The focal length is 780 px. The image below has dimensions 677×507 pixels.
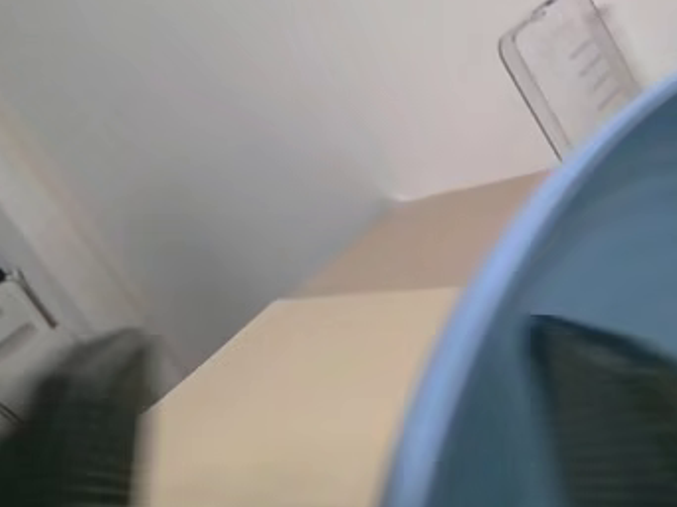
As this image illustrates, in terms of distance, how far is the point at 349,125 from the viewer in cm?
89.4

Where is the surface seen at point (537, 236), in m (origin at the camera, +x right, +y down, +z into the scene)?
(0.024, -0.002, 0.098)

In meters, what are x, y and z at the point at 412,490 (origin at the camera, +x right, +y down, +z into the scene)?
(0.008, 0.025, 0.080)

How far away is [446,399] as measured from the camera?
8.5cm

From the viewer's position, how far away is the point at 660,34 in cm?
62.7

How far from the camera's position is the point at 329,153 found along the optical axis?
37.14 inches

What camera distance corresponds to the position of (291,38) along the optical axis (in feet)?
2.85

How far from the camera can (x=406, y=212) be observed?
0.87 meters

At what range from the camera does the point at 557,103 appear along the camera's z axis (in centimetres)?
65.6

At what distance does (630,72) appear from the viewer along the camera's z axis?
666 mm

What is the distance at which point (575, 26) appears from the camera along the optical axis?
2.154 feet
